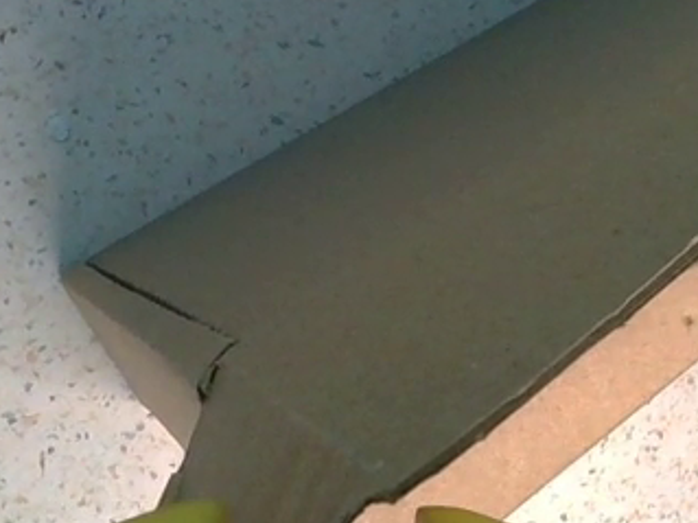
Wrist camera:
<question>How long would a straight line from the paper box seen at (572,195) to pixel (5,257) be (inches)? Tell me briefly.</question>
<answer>Just about 7.4 inches.</answer>
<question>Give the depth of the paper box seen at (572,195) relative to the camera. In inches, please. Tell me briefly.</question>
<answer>Roughly 5.1 inches from the viewpoint.</answer>
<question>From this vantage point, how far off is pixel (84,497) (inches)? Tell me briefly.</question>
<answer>Estimated at 10.5 inches.</answer>
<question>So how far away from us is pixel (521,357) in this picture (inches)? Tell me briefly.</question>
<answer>Around 3.7 inches.</answer>
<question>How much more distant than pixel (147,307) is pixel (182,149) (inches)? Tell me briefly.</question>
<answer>About 4.2 inches further away.</answer>
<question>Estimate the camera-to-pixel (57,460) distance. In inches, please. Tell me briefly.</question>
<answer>About 10.4 inches from the camera.</answer>
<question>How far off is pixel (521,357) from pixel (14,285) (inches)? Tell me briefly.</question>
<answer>About 8.0 inches apart.</answer>
